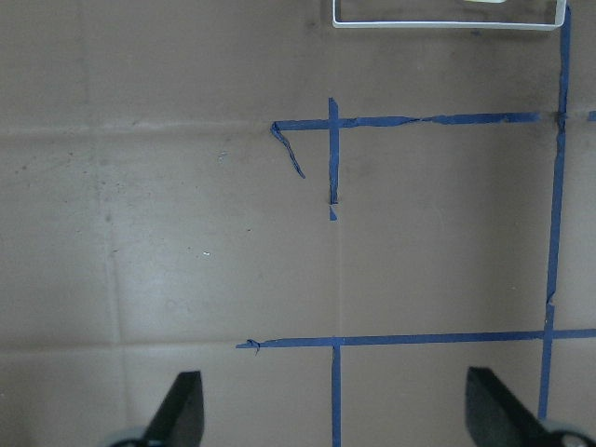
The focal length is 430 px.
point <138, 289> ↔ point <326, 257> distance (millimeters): 211
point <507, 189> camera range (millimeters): 464
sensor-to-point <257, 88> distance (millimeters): 447
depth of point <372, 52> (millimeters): 441
